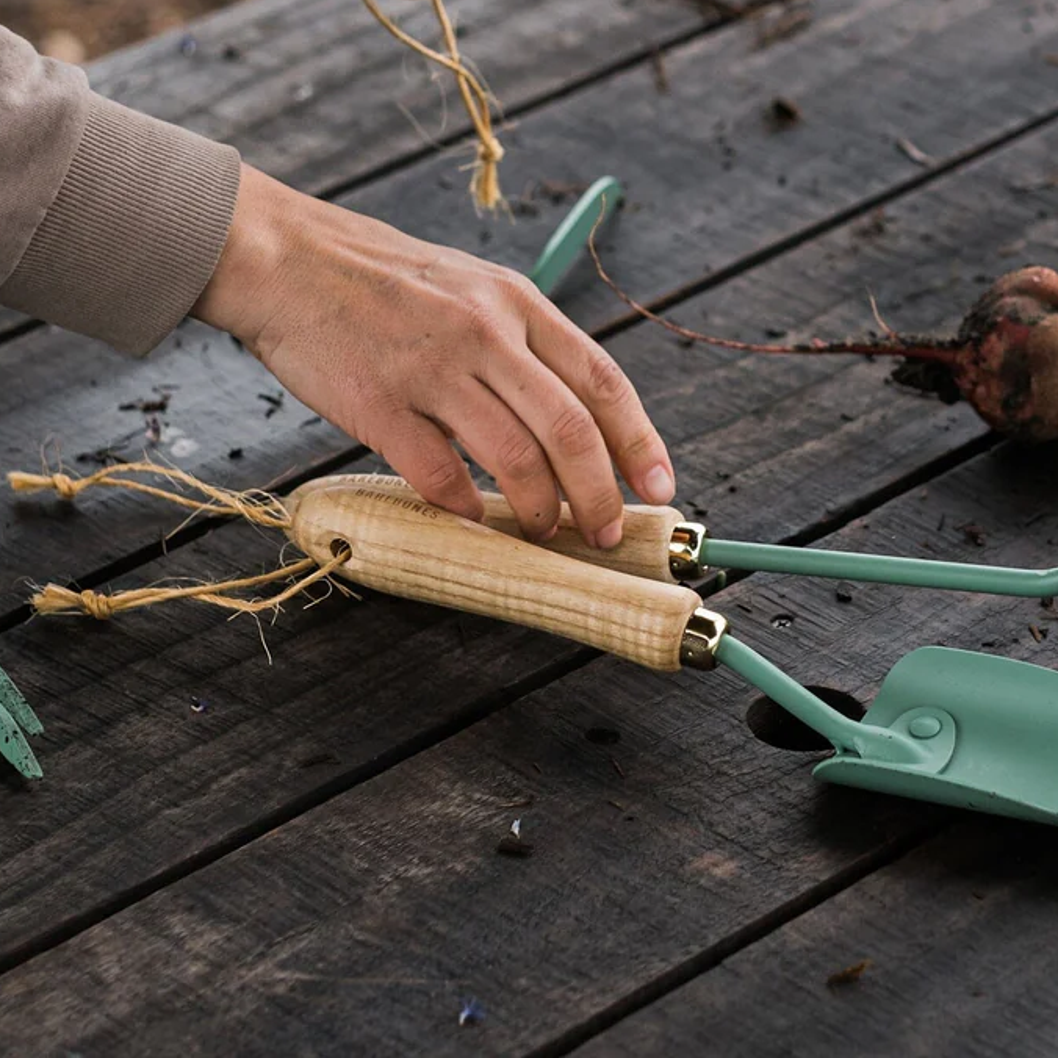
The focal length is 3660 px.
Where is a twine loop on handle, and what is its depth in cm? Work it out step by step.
Position in the image: (191, 503)
Endpoints: (13, 489), (343, 564)
Size in pixels = √((343 − 13)² + (564 − 489)²) = 338 px
Actual size ≈ 11.8 cm
Depth = focal length × actual size / size in pixels = 3660 × 11.8 / 338 = 127.8 cm
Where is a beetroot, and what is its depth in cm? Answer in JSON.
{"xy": [978, 357], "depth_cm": 133.2}
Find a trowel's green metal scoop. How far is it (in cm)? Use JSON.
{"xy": [1030, 752], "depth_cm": 117.5}
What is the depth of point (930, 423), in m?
1.365
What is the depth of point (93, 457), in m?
1.356
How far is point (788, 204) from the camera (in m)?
1.504
